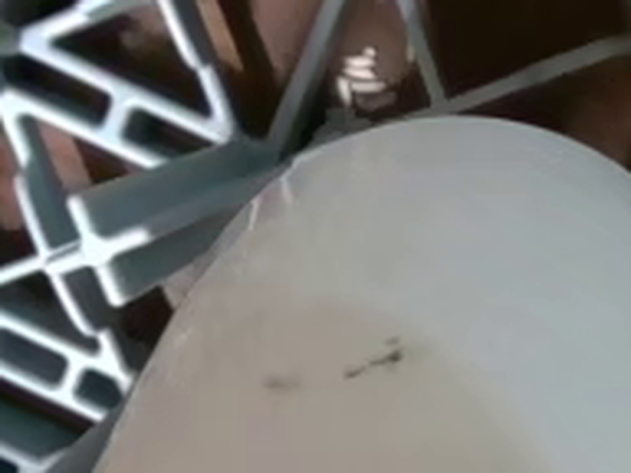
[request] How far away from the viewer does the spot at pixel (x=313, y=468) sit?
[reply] 7.4 cm.
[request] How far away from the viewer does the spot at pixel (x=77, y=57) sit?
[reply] 19.9 cm.
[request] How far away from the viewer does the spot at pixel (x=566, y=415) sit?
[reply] 7.6 cm.
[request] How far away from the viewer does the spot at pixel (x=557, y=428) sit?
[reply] 7.5 cm.
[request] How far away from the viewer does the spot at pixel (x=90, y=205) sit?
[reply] 12.4 cm.
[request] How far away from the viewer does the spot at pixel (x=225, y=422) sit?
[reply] 8.1 cm.
